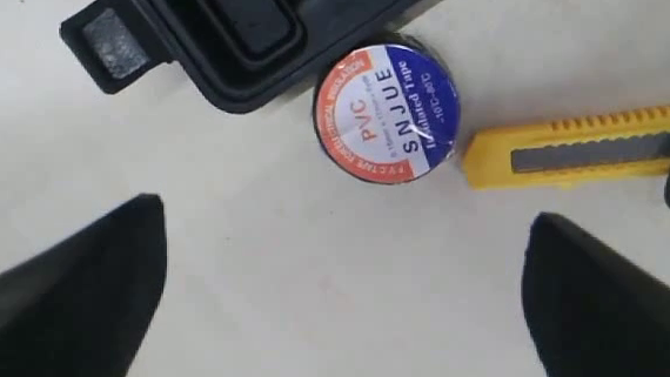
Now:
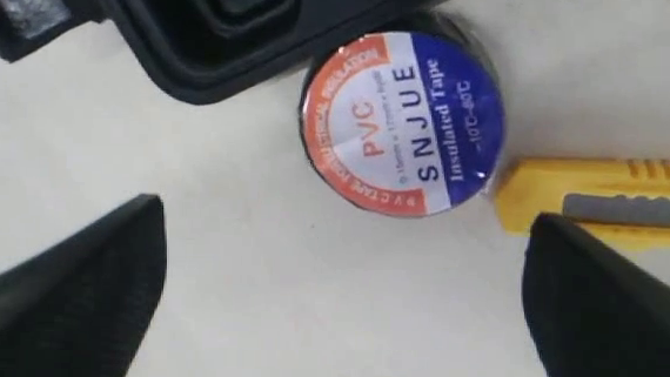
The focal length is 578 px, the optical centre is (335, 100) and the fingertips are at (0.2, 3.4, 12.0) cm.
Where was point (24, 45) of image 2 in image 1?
[118, 83]
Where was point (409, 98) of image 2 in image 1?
[390, 92]
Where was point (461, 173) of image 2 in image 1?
[433, 142]
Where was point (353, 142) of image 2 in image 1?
[354, 131]
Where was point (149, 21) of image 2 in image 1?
[202, 59]
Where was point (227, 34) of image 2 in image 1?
[254, 67]
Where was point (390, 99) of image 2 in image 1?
[377, 95]
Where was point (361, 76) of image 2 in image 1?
[354, 81]
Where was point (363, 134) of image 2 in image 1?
[361, 124]
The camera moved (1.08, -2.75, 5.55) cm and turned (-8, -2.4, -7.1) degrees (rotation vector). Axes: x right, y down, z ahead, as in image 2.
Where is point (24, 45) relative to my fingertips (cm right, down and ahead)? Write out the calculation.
Match in image 1: (118, 83)
Lens distortion: small
Without the rotation = (118, 83) rotated by (8, 2.4, 7.1) degrees = (151, -23)
Parallax in x = 151 - 24 = 127 px
Pixels from centre = 151 - 335 = -184 px
Depth = (focal length * move right - pixels from centre * move ahead) / parallax = (578 * 1.08 - (-184) * 5.55) / 127 = (624.24 - (-1021.2)) / 127 = 1645.44 / 127 = 13.0 cm
Right of the camera = (x - centre x) * depth / focal length = (24 - 335) * 13.0 / 578 = -7.0 cm
Down from the camera = (y - centre y) * depth / focal length = (45 - 100) * 13.0 / 578 = -1.2 cm
From the fingertips = (right, down, depth) - fingertips = (-7.0, -1.2, 13.0) - (0.2, 3.4, 12.0) = (-7.2, -4.6, 1.0) cm
Between the fingers? no
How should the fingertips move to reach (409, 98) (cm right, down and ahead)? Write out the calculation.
Match in image 1: (390, 92)
Lens distortion: small
Without the rotation = (390, 92) rotated by (8, 2.4, 7.1) degrees = (421, 19)
Parallax in y = 19 - 98 = -79 px
Pixels from centre = 19 - 100 = -81 px
Depth = (focal length * move down - pixels from centre * move ahead) / parallax = (578 * (-2.75) - (-81) * 5.55) / (-79) = (-1589.5 - (-449.55)) / (-79) = -1139.95 / (-79) = 14.4 cm
Right of the camera = (x - centre x) * depth / focal length = (409 - 335) * 14.4 / 578 = 1.8 cm
Down from the camera = (y - centre y) * depth / focal length = (98 - 100) * 14.4 / 578 = 0.0 cm
From the fingertips = (right, down, depth) - fingertips = (1.8, 0.0, 14.4) - (0.2, 3.4, 12.0) = (1.6, -3.4, 2.4) cm
Between the fingers? no
